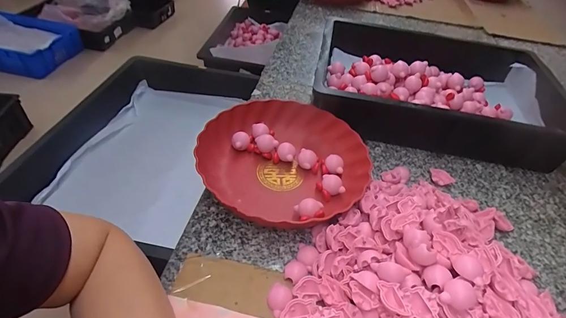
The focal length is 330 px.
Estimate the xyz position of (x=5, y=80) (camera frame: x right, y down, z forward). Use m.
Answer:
(-1.201, -0.339, 1.441)

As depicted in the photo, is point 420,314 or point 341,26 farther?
point 341,26

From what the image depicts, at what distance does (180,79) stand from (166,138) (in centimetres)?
17.2

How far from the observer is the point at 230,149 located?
0.525 meters

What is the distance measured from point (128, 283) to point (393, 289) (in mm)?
246

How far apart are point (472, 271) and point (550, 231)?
0.245 metres

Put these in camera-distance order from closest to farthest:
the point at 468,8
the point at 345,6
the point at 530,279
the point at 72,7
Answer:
the point at 530,279
the point at 345,6
the point at 468,8
the point at 72,7

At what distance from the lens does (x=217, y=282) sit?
366 millimetres

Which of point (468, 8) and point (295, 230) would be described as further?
point (468, 8)

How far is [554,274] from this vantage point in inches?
16.75

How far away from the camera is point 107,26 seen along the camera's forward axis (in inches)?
70.14

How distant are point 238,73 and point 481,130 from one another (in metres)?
0.630

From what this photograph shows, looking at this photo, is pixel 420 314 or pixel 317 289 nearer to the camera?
pixel 420 314

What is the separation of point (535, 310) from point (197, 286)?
0.355 meters

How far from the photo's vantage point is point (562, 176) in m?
0.557

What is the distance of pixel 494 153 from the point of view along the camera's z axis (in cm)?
55.3

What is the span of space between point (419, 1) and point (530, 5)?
468mm

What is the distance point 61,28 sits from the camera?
1.695 meters

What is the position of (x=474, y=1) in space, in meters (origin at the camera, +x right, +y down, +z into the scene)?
(0.650, -0.534, 1.130)

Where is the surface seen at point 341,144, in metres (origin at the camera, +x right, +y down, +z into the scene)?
(0.093, -0.024, 0.527)

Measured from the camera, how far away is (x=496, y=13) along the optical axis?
1.086m

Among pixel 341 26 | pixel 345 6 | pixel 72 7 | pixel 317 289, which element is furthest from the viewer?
pixel 72 7

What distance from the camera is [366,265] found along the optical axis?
35.2 cm
